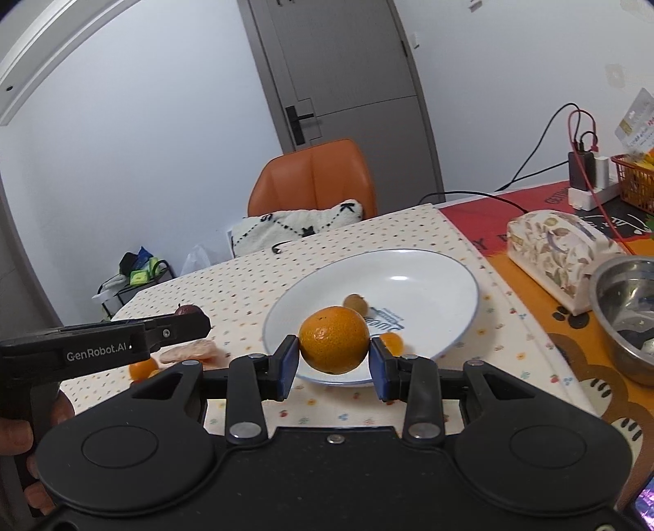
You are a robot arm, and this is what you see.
Please report the distance between the lens and the point at (161, 69).
Options: 2.87 m | 5.96 m | 1.38 m
1.38 m
Ranking the point at (184, 116) and the white plate at (429, 282) by distance from the camera, which comes out farther?
Options: the white plate at (429, 282) | the point at (184, 116)
the point at (184, 116)
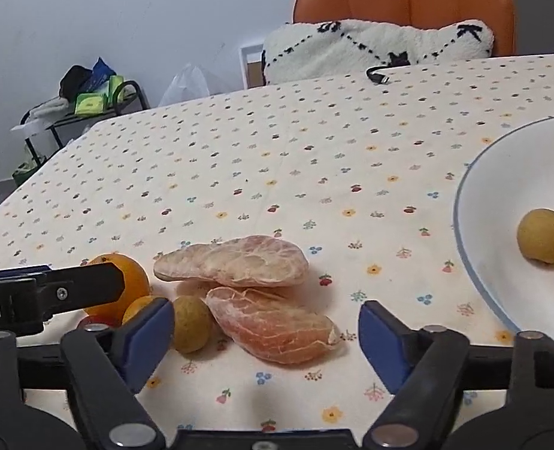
Please report the distance between the lens and the white oval plate at (492, 283).
Options: 0.31 m | 0.17 m
0.17 m
Ranking the peeled pink pomelo segment at (273, 332) and the point at (445, 368) by distance from the camera, which comes out farther?
Options: the point at (445, 368) | the peeled pink pomelo segment at (273, 332)
the peeled pink pomelo segment at (273, 332)
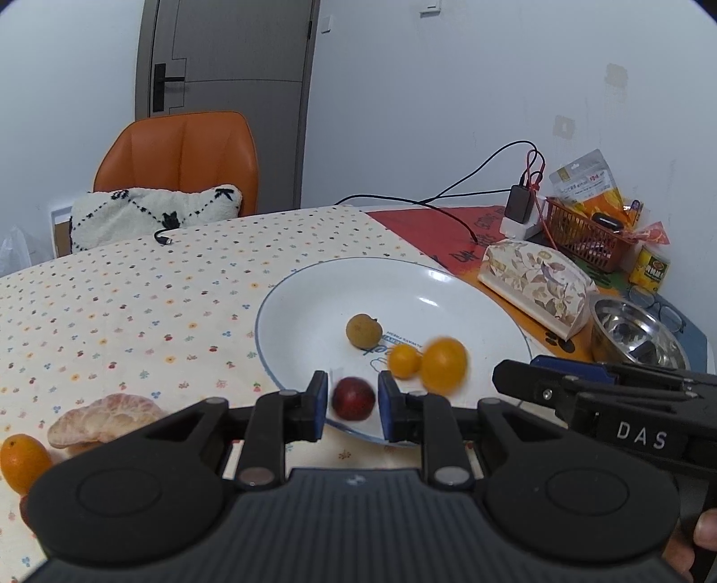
Please report the distance between the lens and the cushion at (149, 215).
Options: 0.67 m | 0.37 m
0.67 m
Ranking the steel bowl at (639, 332) and the small orange kumquat at (403, 361) by distance from the camera, which comes out farther?
Options: the small orange kumquat | the steel bowl
the steel bowl
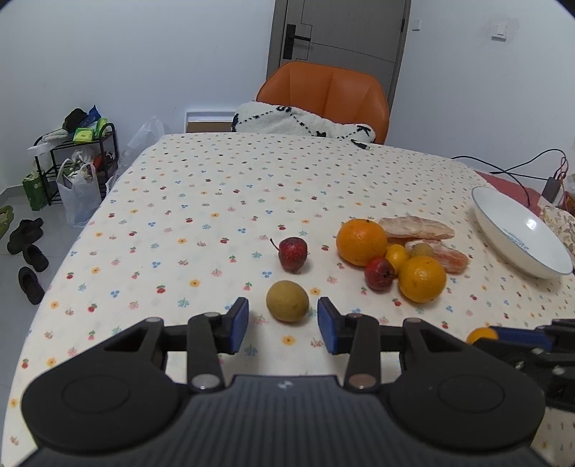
Please report the distance between the lens and the point at (143, 353).
Options: 0.04 m | 0.07 m
0.07 m
Ranking the point at (492, 239) and the point at (59, 247) by distance from the camera, which comes out farther?
Options: the point at (492, 239) | the point at (59, 247)
the point at (59, 247)
